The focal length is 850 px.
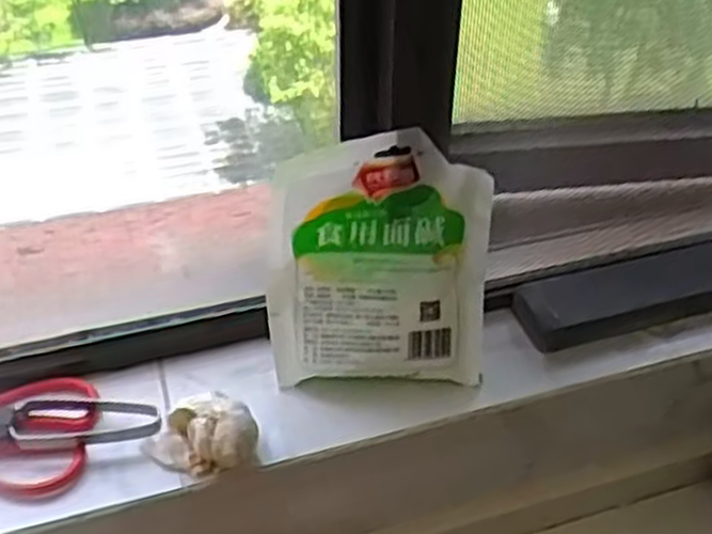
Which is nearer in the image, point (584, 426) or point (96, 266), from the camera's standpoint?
point (584, 426)

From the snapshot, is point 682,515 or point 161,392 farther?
point 682,515

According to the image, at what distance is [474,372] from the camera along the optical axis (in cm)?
58.3

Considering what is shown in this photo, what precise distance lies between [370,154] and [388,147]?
0.01 m

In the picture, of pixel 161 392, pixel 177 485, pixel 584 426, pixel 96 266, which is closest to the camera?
pixel 177 485

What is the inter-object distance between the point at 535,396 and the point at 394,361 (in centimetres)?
10.4

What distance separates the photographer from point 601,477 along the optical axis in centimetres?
68.5

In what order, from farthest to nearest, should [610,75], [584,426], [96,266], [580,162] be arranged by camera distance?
[610,75] → [580,162] → [96,266] → [584,426]

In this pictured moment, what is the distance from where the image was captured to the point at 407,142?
1.695ft

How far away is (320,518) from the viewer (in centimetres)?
60.5

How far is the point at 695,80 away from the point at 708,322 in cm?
91.3

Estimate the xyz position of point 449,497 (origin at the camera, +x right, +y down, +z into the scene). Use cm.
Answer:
(6.9, 16.9, 62.3)

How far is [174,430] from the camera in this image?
546mm

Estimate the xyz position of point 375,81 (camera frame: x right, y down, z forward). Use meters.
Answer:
(0.011, -0.110, 0.504)

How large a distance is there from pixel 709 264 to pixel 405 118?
0.30 meters

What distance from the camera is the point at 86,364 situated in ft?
1.94

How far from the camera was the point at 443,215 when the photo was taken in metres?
0.55

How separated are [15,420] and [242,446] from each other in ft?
0.49

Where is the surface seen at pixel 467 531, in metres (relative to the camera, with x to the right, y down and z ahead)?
(0.085, 0.203, 0.651)

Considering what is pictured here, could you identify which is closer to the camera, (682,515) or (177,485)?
(177,485)

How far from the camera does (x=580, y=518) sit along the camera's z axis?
68.6cm

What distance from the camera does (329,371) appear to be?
568mm

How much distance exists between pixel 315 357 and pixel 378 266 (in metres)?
0.07
